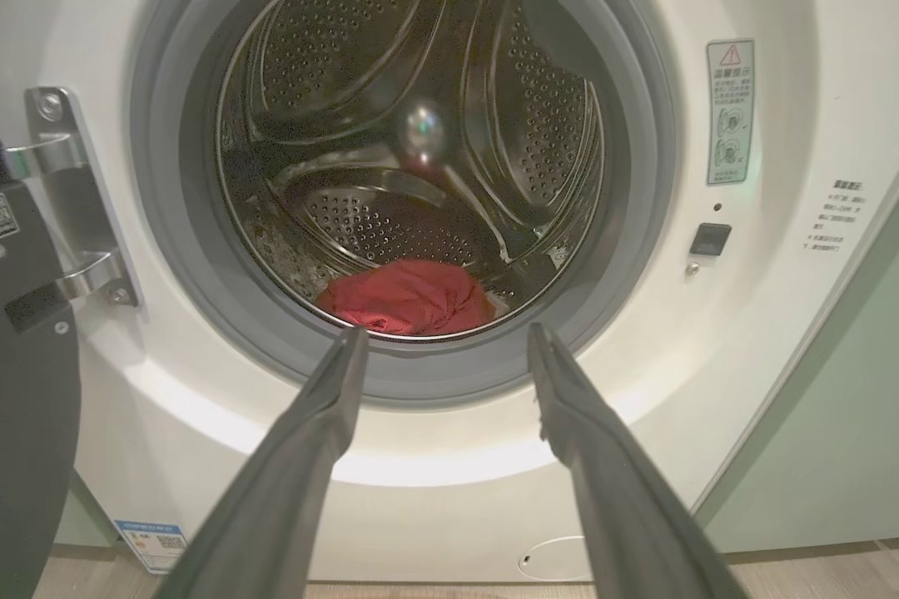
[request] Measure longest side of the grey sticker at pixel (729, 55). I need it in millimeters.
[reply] 81 mm
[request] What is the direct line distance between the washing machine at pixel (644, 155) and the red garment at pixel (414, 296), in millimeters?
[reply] 319 mm
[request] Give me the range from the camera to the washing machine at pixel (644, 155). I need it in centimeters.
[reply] 24.1 cm
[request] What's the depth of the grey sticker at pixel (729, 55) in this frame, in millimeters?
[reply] 214 mm
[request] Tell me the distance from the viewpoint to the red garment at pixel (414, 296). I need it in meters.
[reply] 0.500 m
